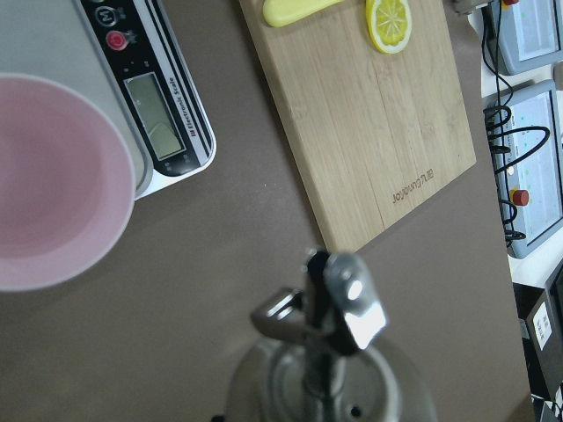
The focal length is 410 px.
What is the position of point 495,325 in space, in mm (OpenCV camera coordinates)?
(299, 163, 569)

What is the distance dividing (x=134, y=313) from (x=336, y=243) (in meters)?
0.180

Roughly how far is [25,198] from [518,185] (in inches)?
29.27

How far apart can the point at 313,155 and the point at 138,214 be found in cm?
15.1

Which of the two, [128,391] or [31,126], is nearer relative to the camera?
[31,126]

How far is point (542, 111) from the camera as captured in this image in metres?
0.758

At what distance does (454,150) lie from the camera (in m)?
0.460

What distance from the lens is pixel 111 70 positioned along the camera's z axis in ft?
0.772

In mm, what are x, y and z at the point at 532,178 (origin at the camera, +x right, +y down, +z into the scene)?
(459, -58, 746)

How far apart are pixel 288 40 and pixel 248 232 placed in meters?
0.159

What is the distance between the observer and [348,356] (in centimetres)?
16.1

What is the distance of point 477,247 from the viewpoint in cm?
52.9

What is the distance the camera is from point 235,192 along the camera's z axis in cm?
32.7

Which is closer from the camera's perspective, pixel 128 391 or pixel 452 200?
pixel 128 391

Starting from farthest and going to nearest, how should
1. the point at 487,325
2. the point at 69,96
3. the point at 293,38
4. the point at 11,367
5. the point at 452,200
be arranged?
the point at 487,325, the point at 452,200, the point at 293,38, the point at 11,367, the point at 69,96

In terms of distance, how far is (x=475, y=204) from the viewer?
520 millimetres

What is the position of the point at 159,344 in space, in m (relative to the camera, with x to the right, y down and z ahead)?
(-0.091, 0.099, 0.300)

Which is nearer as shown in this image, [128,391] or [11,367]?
[11,367]

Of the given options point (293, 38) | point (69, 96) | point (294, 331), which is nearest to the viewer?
point (69, 96)

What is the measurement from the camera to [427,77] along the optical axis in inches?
16.72

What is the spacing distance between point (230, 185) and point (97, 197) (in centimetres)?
14.7

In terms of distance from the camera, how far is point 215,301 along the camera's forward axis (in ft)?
1.061

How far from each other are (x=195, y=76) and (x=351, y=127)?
0.481ft
